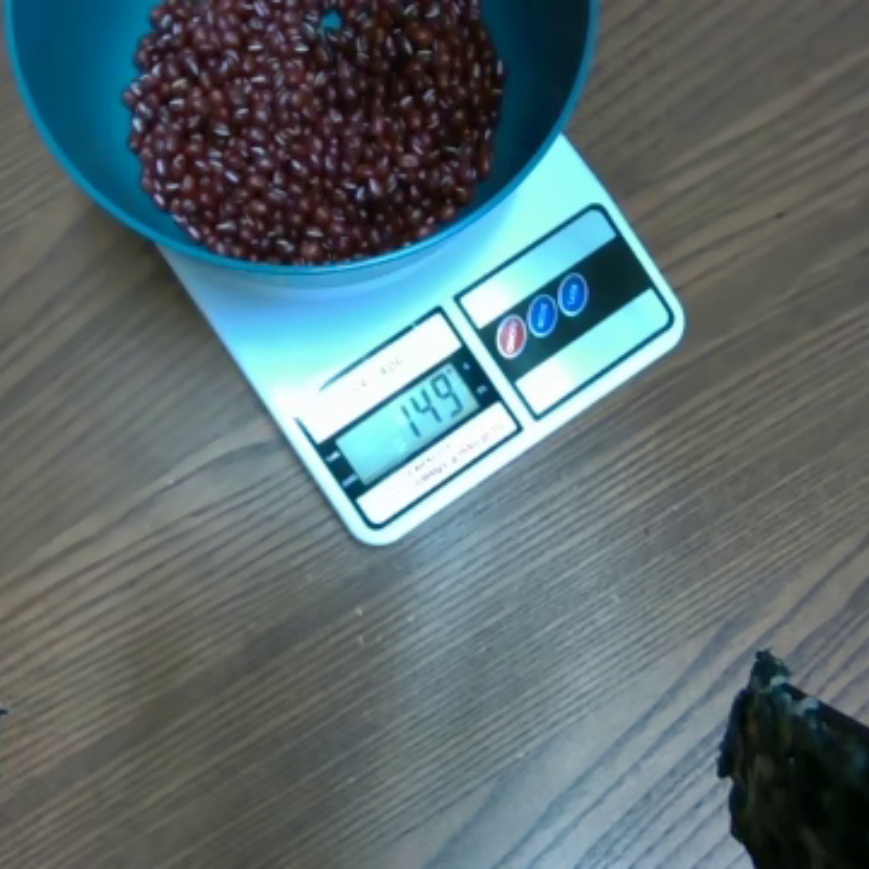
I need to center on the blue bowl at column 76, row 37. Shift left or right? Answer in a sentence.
To bring the tool in line with the blue bowl, nudge it left.

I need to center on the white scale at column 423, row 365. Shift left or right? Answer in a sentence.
To bring the tool in line with the white scale, nudge it right.

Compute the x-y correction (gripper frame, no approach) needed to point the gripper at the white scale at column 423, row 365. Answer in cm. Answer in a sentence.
To line the gripper up with the white scale at column 423, row 365 in its own frame, it should move 2.2 cm right and 3.2 cm down.

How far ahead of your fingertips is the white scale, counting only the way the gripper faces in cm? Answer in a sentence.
The along-axis distance from the fingertips to the white scale works out to 20.1 cm.

